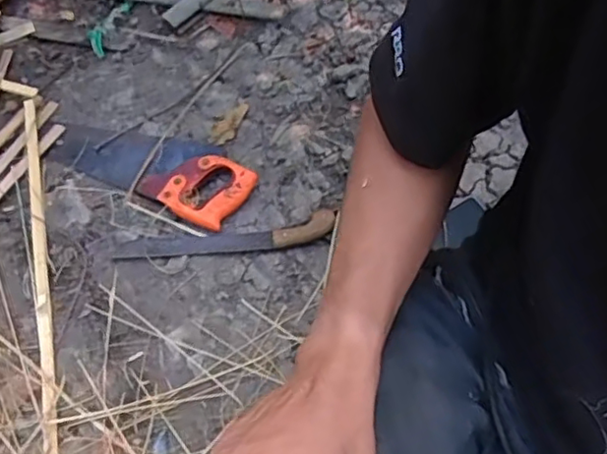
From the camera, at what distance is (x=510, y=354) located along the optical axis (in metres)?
0.429

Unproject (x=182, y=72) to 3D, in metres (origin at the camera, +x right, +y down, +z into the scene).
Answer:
(-0.200, -0.257, 1.038)

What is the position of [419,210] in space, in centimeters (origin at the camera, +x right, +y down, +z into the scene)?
(7.8, -1.1, 42.2)

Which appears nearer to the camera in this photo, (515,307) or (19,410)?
(515,307)

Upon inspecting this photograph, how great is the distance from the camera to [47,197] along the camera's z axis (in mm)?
944

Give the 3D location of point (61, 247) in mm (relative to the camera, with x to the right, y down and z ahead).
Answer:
(-353, 29, 914)

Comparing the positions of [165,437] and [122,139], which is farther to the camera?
[122,139]

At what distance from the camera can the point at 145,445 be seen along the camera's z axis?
31.10 inches

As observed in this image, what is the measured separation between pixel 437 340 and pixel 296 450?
142mm

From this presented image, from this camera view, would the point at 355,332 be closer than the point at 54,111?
Yes

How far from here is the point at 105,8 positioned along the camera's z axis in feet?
3.651

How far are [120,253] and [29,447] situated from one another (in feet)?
0.909

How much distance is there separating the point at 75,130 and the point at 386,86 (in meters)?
0.727

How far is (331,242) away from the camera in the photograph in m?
0.882

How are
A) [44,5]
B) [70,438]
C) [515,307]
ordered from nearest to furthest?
[515,307], [70,438], [44,5]

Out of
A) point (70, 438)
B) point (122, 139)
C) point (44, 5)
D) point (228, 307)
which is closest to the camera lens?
point (70, 438)

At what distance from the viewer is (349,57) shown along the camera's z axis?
1.057 metres

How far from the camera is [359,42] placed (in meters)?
1.071

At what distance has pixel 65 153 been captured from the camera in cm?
97.7

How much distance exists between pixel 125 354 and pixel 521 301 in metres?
0.594

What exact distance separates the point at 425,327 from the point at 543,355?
7.9cm

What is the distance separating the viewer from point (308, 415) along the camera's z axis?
35.5 cm

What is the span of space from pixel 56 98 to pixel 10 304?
1.159 ft
